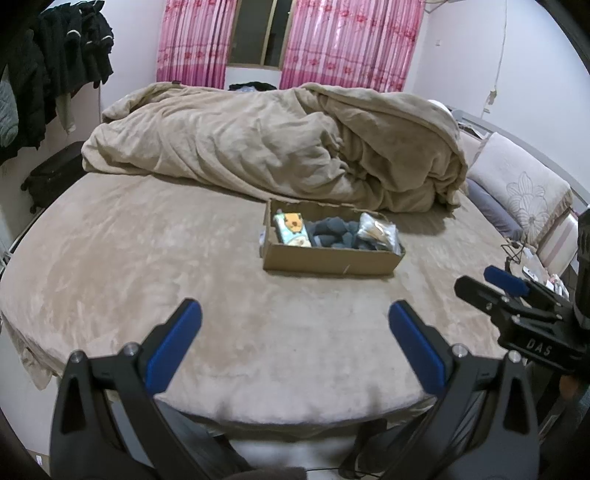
The spot at pixel 260,230 is at a depth of 17.7 in.
The depth at the spot at pixel 287,266 is 14.6 in.
The image puts the spot at pixel 312,160 at a depth of 19.4 in.
The z-distance from the camera to the spot at pixel 392,83 is 87.0 in.
In camera coordinates, the spot at pixel 249,418 has a depth of 8.2 in.
The image puts the spot at pixel 158,318 at a depth of 10.4 in.
The estimated depth of the spot at pixel 483,197 from the camera is 37.1 in.
In the real scene, the spot at pixel 392,83 and the spot at pixel 483,197 are separated by 85.7 in, point to point.
